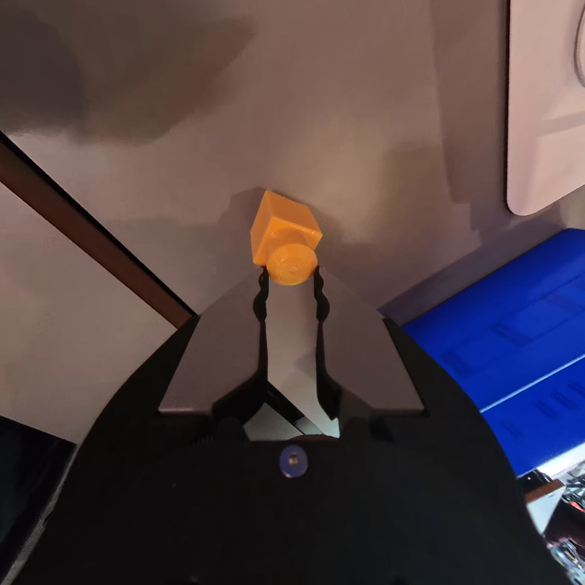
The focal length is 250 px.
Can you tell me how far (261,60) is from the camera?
0.13 meters

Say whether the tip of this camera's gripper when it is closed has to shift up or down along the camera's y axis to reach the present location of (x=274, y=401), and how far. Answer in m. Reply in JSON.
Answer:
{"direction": "down", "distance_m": 0.138}

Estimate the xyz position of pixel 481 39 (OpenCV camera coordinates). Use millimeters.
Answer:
(113, -151, 147)

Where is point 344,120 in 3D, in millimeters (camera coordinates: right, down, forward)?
(32, -106, 151)

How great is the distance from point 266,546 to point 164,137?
0.17m

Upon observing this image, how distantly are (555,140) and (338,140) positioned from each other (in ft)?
0.58

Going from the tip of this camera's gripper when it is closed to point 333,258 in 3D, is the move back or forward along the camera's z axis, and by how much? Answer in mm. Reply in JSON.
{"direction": "forward", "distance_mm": 46}

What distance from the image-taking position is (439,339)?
22.4cm

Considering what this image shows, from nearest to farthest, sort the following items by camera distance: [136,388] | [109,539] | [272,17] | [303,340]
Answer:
[109,539]
[136,388]
[272,17]
[303,340]

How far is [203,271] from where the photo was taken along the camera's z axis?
0.18 metres

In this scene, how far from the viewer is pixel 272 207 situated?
0.443 ft

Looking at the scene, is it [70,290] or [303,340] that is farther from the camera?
[303,340]

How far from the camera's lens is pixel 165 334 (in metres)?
0.20

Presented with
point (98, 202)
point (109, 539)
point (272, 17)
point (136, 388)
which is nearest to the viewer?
point (109, 539)

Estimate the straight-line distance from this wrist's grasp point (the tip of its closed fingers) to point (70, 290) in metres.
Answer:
0.15

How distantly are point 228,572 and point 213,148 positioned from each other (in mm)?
169

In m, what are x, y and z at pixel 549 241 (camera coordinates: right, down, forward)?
(0.250, -0.050, 0.239)

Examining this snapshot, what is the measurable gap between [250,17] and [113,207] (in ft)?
0.40

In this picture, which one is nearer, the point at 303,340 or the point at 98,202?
the point at 98,202

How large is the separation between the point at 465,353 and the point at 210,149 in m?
0.24

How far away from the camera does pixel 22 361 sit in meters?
0.18

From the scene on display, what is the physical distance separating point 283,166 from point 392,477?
161 mm

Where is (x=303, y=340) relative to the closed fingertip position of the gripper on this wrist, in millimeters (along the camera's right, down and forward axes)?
(11, 61, 83)

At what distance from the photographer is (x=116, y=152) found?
133 mm

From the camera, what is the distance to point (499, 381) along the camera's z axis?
17.4 cm

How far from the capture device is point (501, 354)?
18.7 cm
